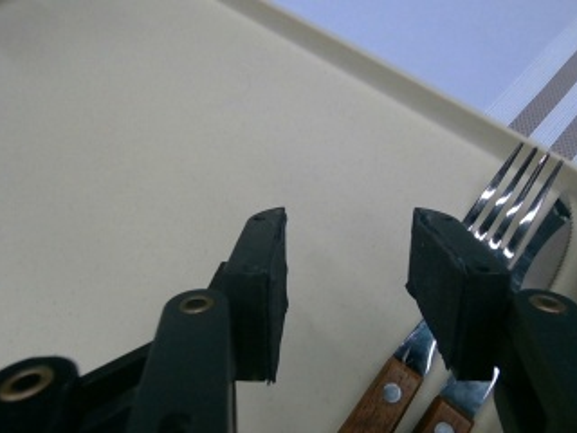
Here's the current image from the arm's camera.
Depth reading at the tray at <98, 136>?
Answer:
approximately 212 millimeters
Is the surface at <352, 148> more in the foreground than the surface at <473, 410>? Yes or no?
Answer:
no
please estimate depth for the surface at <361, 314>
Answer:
approximately 148 millimeters
